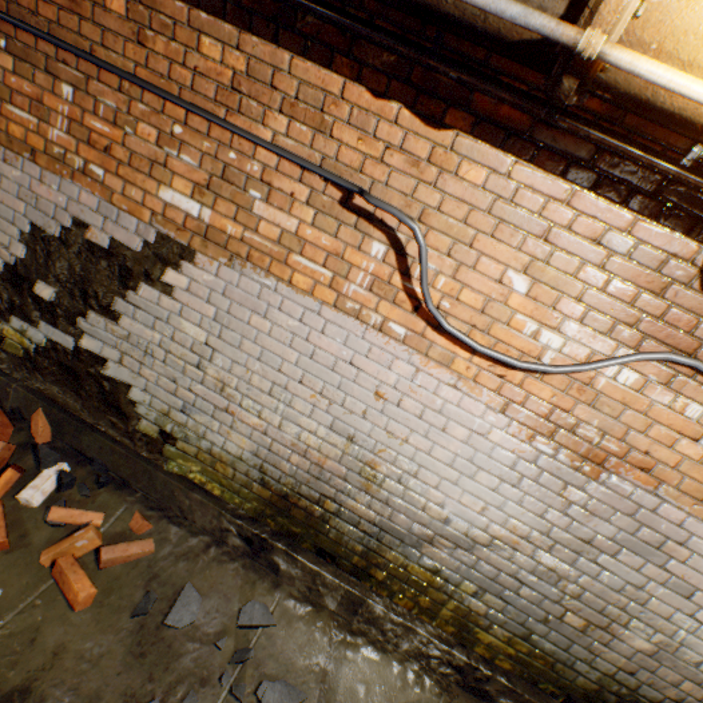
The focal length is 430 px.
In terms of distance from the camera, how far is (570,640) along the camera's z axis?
104 inches

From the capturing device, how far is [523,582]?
2.66 metres

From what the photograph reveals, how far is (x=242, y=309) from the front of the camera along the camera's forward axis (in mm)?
2778

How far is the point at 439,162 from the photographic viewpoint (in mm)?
2204

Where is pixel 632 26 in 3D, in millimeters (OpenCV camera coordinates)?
(755, -871, 1167)

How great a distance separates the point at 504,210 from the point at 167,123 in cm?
202

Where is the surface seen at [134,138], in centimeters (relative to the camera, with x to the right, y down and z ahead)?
(-134, -131, 271)

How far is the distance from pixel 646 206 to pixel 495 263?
696 mm

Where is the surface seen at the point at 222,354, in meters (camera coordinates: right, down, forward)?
(-0.86, 0.03, 2.89)

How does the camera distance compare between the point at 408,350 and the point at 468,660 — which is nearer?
the point at 408,350

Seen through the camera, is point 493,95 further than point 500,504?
No

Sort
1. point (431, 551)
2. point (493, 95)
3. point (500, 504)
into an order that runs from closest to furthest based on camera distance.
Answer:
point (493, 95) → point (500, 504) → point (431, 551)

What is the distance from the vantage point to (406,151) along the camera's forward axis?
224cm

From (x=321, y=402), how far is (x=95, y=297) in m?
1.77

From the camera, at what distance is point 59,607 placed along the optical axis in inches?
98.5

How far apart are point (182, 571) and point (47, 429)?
4.93ft

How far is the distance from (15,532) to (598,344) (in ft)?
12.1

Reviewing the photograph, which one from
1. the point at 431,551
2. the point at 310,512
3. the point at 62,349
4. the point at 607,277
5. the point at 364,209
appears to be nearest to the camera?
the point at 607,277

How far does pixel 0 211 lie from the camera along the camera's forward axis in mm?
3115

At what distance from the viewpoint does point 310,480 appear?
2905 mm

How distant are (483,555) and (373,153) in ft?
8.21

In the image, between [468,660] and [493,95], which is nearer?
[493,95]

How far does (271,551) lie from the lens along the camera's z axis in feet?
9.75
